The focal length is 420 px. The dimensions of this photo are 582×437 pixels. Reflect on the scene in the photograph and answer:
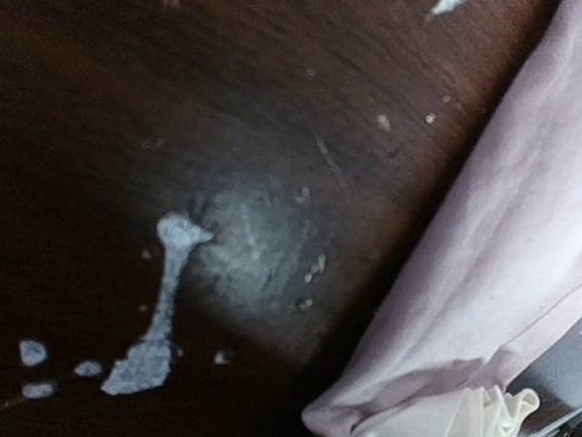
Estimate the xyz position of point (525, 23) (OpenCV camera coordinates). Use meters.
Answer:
(0.044, -0.039, 0.066)

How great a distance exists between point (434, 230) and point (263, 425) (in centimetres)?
5.3

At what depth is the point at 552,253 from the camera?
0.108 m

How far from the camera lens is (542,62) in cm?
7.0

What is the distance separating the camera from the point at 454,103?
66mm

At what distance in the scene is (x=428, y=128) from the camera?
66 mm

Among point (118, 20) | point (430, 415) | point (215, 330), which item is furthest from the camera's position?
point (430, 415)

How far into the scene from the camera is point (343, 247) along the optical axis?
0.225 ft

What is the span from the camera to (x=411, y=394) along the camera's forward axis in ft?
0.303

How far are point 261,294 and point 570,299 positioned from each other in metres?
0.135

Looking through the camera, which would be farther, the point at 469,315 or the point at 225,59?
the point at 469,315

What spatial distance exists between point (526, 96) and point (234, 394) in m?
0.080

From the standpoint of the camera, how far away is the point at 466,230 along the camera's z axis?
7.7 centimetres

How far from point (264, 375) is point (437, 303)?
0.038 m

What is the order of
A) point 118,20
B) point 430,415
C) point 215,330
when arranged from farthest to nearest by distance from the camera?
point 430,415, point 215,330, point 118,20

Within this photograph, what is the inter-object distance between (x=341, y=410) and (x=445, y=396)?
0.030 metres

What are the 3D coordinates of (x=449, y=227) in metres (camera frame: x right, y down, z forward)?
(0.030, 0.001, 0.075)

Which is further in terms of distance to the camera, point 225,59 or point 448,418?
point 448,418

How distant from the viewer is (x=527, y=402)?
0.111 meters

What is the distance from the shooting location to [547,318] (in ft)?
0.424

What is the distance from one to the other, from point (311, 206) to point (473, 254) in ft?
0.139

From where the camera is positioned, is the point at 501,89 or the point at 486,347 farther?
the point at 486,347

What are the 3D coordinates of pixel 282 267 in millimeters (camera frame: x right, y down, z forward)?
(-1, 7, 64)
